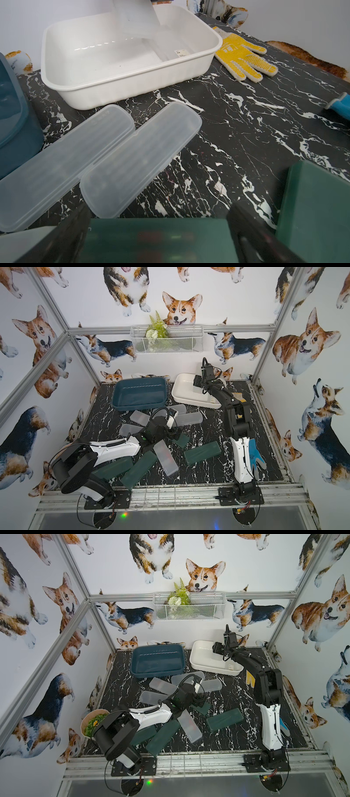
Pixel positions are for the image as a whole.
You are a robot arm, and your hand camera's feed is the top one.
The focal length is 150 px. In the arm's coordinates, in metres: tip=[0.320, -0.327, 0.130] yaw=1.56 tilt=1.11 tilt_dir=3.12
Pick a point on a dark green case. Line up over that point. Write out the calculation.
Dark green case: pixel (159, 241)
Where the gripper would land: (158, 226)
Offset right in the image ≈ 0.001 m
Offset up in the image ≈ -0.013 m
Image right, in the arm's axes = (cos(yaw), sin(yaw)) = (cos(1.56), sin(1.56)) = (0.011, 1.000)
Image up, in the arm's axes = (-sin(yaw), cos(yaw)) = (-1.000, 0.011)
Move = offset right · image right + offset up · image up = 0.001 · (0.011, 1.000) + (-0.013) · (-1.000, 0.011) = (0.013, 0.001) m
Goal = tip + move = (0.320, -0.327) + (0.013, 0.001) = (0.333, -0.326) m
Length of the move = √(0.013² + 0.001²) = 0.013 m
Lined up already (within 0.02 m)? 0.013 < 0.02, so yes
